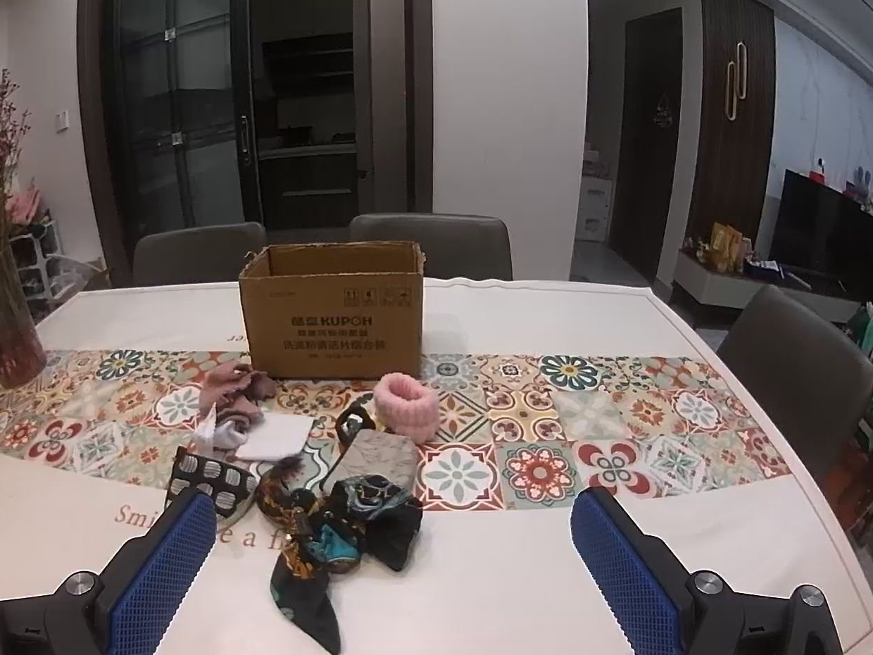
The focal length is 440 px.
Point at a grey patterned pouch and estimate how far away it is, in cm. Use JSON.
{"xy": [377, 456], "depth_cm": 45.2}
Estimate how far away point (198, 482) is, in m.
0.36
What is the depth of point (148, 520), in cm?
38.3
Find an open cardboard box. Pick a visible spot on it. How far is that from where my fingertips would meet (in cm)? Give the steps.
Where the fingertips would meet: at (396, 483), depth ≈ 12.9 cm
Open cardboard box: at (331, 310), depth ≈ 53.1 cm
Ahead = object depth - fingertip depth = 53.1 - 12.9 = 40.2 cm
Right of the fingertips ≈ -7.8 cm
Down from the fingertips ≈ -10.2 cm
Distance = √(ahead² + right² + down²) = √(40.2² + (-7.8)² + (-10.2)²) = 42.2 cm
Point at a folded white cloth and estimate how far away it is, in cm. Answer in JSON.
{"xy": [277, 436], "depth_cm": 49.3}
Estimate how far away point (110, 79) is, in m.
1.35
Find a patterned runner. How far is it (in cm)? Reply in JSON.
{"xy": [563, 434], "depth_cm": 49.1}
